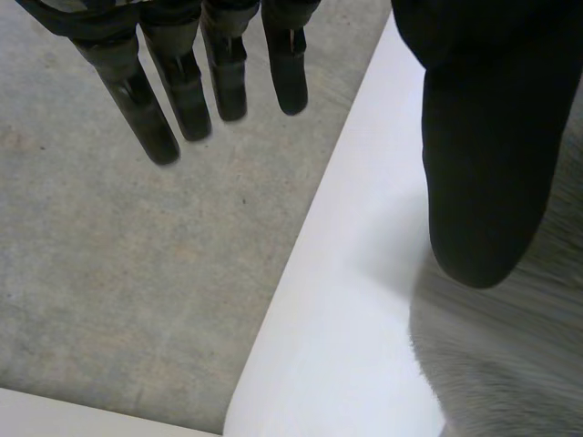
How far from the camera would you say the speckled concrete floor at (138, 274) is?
51.4 centimeters.
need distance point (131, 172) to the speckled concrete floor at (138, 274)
14.6 centimeters.
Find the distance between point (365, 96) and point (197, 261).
35.1 centimeters.
